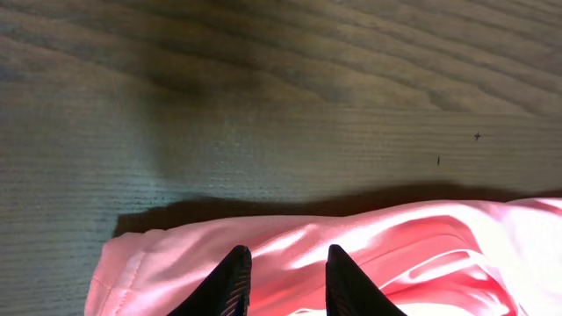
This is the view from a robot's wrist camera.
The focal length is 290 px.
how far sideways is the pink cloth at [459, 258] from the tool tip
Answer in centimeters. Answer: Right: 12.0 centimeters.
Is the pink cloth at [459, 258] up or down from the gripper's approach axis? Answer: Down.
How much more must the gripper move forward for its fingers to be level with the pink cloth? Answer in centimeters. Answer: 7.1 centimeters.
